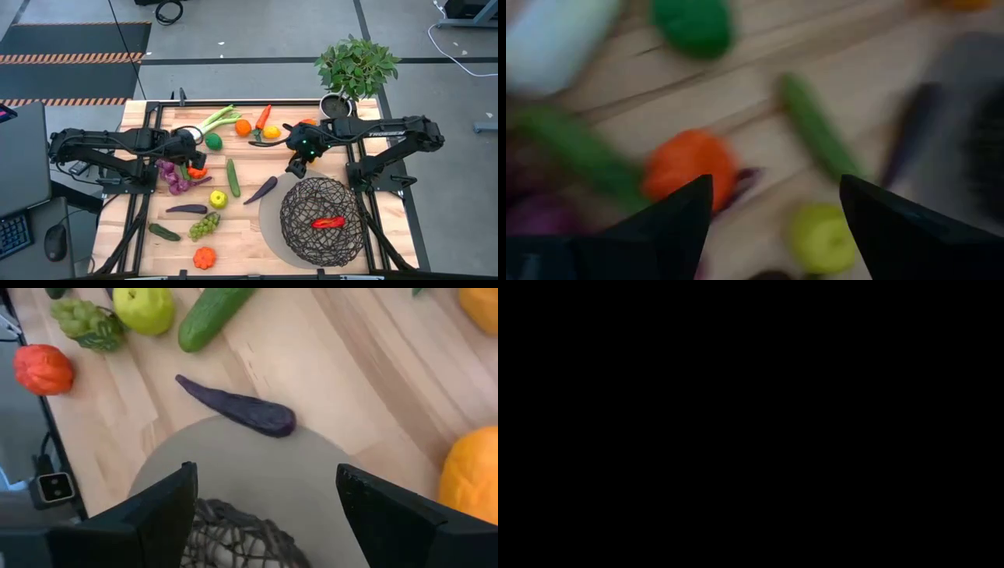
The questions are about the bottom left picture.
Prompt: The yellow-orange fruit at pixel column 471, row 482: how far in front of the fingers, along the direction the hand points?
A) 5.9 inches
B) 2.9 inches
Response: B) 2.9 inches

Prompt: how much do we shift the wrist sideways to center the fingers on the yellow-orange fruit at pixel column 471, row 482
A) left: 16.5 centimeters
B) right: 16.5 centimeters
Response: B) right: 16.5 centimeters

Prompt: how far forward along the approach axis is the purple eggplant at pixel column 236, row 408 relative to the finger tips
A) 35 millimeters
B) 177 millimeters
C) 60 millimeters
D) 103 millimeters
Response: B) 177 millimeters

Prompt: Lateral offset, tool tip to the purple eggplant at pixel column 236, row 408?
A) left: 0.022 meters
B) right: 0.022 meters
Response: A) left: 0.022 meters

